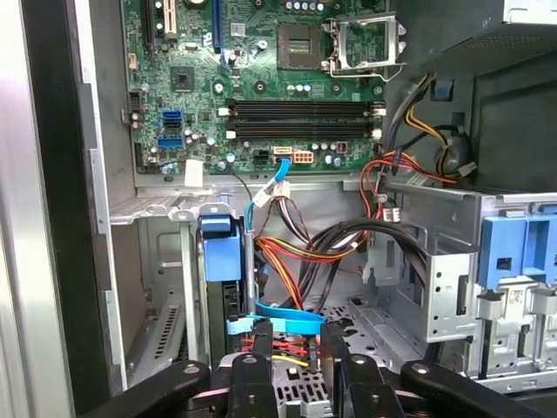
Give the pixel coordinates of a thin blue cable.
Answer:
[287,316]

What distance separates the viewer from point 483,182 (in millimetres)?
364

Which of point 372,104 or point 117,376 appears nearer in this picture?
point 117,376

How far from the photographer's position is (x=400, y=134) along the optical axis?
1.209 ft

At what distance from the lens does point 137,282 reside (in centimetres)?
32.6

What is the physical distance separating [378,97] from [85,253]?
0.979 feet

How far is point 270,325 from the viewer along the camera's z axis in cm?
15.2

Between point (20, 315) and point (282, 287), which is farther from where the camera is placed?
point (282, 287)

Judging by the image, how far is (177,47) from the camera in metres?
0.315

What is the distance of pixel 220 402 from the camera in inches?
3.88

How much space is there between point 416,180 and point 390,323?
144 millimetres

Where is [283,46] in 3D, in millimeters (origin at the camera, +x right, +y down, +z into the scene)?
(5, -159, 328)

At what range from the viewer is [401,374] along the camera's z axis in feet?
0.355

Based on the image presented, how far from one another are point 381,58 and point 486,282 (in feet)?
0.752

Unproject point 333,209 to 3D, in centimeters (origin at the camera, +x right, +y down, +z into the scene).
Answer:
(6.0, -0.4, 37.3)

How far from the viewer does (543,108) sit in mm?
289

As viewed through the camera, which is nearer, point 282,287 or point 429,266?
point 429,266

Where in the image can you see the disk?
[222, 262]

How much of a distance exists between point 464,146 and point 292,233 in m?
0.213
